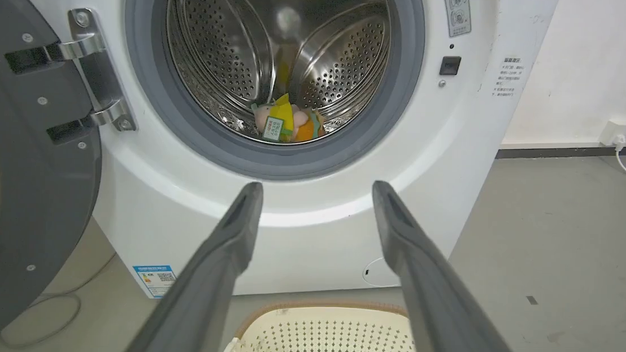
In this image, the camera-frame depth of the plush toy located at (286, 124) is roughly 479 millimeters.
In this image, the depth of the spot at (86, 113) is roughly 305 millimeters.
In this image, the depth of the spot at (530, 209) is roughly 806 millimeters.
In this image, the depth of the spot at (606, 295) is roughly 571 millimeters.
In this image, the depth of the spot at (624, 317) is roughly 526 millimeters.
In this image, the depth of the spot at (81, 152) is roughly 310 millimeters.
